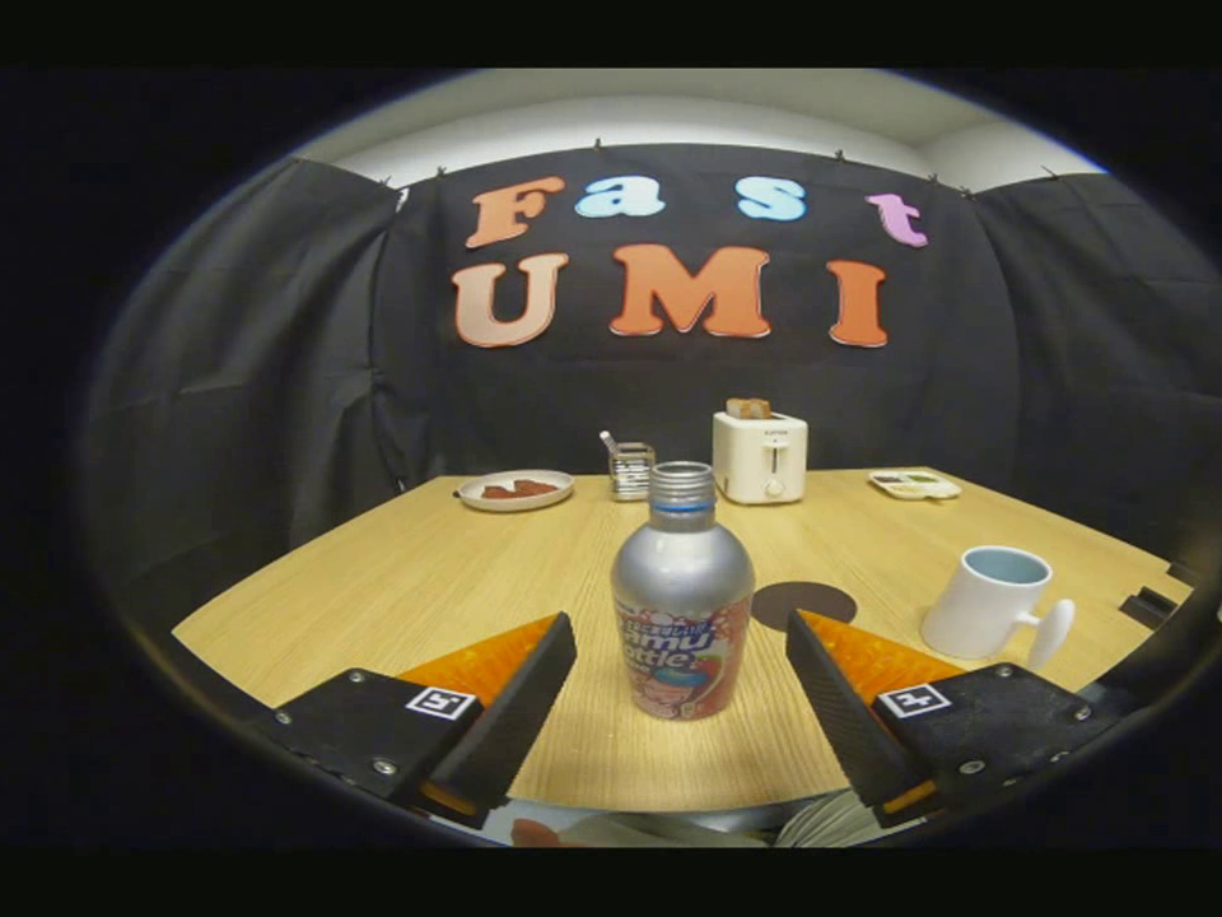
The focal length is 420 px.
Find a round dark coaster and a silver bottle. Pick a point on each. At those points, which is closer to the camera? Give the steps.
Round dark coaster: pixel (780, 596), depth ≈ 36.5 cm
Silver bottle: pixel (685, 575), depth ≈ 17.1 cm
Comparison: 17.1 < 36.5
Closer to the camera: silver bottle
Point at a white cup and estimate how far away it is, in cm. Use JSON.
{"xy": [979, 613], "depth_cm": 22.4}
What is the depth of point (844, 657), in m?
0.107
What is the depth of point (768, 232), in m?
0.798
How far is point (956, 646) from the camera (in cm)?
23.6
